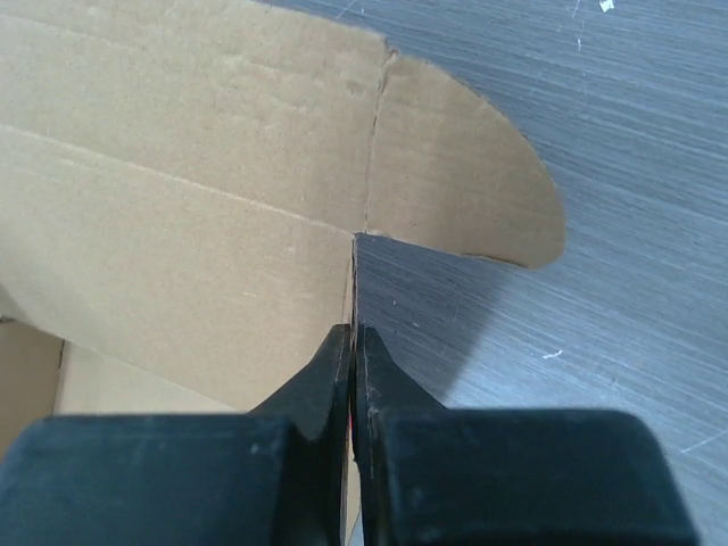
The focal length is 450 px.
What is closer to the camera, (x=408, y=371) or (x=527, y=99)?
(x=527, y=99)

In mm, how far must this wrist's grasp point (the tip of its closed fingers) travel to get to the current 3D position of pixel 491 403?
183

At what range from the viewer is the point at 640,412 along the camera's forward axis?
265mm

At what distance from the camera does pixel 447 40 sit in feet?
0.951

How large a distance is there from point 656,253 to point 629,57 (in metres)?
0.114

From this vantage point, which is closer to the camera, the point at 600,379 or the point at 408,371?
the point at 600,379

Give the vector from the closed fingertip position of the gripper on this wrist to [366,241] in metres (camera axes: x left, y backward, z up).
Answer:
(-0.009, -0.169, 0.044)

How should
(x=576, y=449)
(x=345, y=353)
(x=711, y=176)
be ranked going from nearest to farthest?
(x=576, y=449), (x=345, y=353), (x=711, y=176)

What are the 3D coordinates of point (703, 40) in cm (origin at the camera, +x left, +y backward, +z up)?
(-19.0, -24.4, 13.1)

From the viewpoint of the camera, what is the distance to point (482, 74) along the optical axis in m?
0.284

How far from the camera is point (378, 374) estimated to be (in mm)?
98

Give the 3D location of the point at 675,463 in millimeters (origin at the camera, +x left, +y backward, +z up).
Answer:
(-187, -260, -109)

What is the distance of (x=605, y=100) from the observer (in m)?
0.261

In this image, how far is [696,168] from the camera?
248mm

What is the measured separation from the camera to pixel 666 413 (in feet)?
0.854

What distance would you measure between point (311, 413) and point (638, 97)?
10.95 inches

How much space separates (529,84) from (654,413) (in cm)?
21.2

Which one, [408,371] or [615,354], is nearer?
[615,354]

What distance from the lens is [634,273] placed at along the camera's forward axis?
0.262 metres

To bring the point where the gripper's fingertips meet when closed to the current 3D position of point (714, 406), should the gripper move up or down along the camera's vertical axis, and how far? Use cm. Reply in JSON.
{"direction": "down", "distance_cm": 5.5}

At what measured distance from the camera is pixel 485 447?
0.107 ft

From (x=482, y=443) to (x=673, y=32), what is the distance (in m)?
0.311

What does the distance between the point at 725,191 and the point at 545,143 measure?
0.099 m

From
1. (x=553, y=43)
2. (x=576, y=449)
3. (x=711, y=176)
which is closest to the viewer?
(x=576, y=449)

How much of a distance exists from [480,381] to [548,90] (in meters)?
0.189

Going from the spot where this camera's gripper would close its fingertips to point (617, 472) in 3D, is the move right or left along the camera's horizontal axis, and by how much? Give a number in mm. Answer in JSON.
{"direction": "right", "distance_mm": 21}

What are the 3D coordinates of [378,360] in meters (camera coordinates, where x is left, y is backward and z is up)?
(-0.005, -0.108, -0.020)
